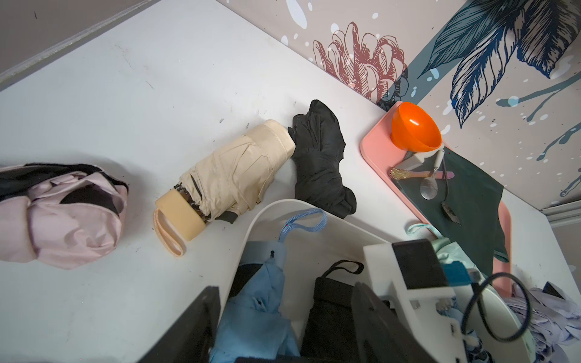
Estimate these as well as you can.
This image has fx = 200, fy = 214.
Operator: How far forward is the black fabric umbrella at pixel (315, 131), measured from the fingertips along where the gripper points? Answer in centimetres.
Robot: 23.4 centimetres
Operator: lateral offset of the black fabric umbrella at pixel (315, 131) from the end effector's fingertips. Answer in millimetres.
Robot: 42 millimetres right
